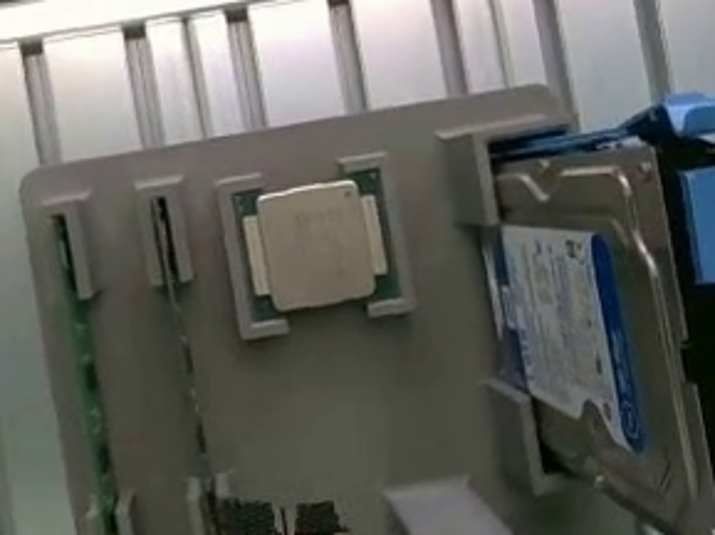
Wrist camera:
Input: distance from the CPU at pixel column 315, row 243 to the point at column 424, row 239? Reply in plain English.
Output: It's about 4.5 cm.
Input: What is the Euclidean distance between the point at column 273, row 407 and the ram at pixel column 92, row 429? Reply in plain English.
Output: Around 6.8 cm.
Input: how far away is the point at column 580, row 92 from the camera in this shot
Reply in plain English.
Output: Maybe 39.0 cm.
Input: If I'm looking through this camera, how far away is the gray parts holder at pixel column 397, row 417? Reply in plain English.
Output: I'd estimate 37.8 cm.
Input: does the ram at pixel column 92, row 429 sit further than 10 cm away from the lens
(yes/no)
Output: Yes.
